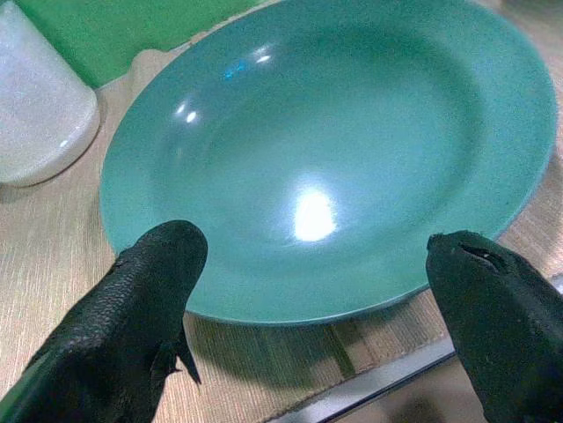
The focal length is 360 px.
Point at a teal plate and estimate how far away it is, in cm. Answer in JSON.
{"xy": [334, 115], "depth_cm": 20.2}
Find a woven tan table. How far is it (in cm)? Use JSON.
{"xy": [52, 255], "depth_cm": 22.4}
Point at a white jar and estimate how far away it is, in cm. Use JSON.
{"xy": [34, 107], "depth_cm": 24.3}
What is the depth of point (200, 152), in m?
0.22
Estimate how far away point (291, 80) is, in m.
0.23
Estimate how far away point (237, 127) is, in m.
0.22
